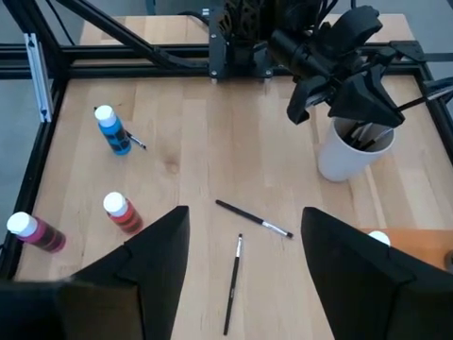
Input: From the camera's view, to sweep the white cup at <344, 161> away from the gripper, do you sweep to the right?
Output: Yes
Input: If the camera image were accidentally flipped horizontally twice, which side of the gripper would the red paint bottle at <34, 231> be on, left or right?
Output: Left
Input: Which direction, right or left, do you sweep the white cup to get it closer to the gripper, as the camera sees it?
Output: Left
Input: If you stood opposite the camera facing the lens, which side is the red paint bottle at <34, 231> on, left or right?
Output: Right
